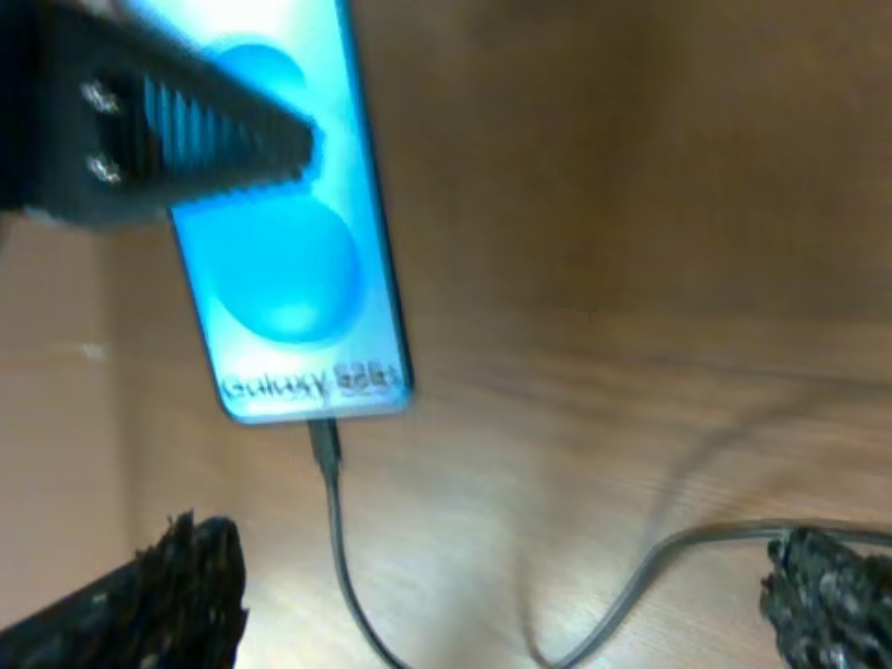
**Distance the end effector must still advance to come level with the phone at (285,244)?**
0.128 meters

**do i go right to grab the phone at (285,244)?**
no

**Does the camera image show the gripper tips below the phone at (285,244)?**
yes

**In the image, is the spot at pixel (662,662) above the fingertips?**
no

